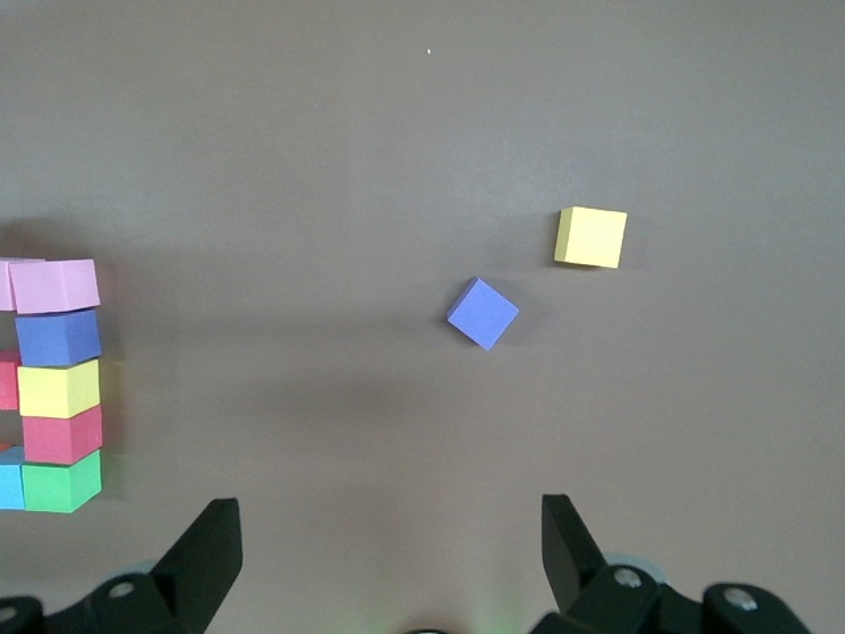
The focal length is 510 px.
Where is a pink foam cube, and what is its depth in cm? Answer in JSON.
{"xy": [9, 357], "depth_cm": 64.0}
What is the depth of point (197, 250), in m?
0.648
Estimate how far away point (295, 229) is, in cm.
63.9
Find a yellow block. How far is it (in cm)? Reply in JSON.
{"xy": [590, 234], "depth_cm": 56.8}
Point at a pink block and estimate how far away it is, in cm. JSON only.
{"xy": [48, 287], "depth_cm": 59.6}
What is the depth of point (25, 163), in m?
0.638
